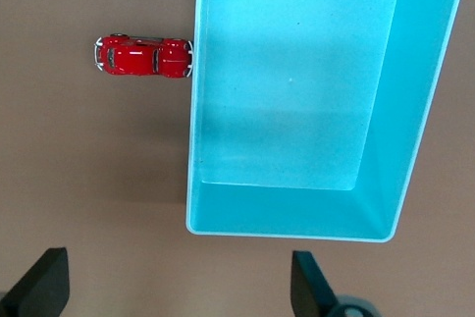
On which side of the red beetle toy, left or right as the camera sees it, should a brace go so it doesn't tip when the gripper pushes it sideways?

left

Which way, right or left, should the red beetle toy be pushed, as seen from the camera, to bring it to the middle of the picture?

right

